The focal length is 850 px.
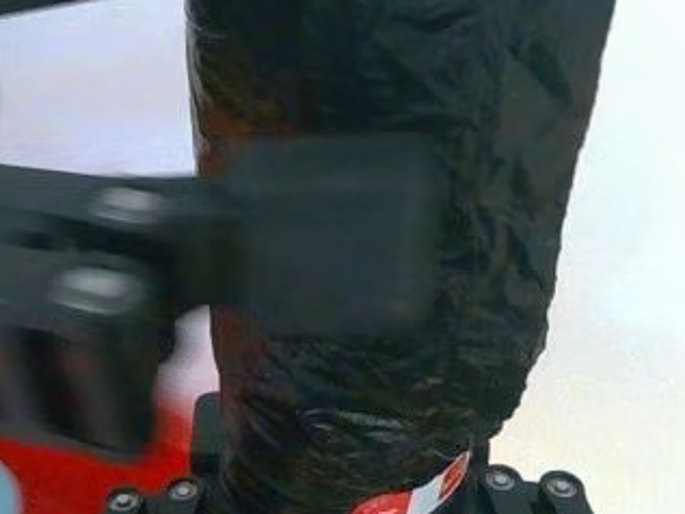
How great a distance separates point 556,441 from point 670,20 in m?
0.141

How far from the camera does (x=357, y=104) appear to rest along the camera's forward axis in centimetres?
8.1

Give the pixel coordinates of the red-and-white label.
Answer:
(407, 504)

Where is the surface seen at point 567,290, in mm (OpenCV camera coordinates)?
(66, 10, 256)

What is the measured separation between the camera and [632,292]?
249mm

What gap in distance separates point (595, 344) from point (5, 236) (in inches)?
8.62

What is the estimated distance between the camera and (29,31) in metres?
0.282

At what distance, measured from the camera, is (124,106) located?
0.927 ft

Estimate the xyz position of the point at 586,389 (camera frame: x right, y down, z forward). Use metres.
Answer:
(0.076, 0.041, 0.270)

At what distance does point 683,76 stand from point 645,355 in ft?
0.280

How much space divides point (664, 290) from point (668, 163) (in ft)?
0.128

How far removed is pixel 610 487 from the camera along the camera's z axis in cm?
28.5

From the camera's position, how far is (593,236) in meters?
0.245

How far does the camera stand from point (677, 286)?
24.3cm

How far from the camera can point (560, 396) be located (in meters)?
0.275
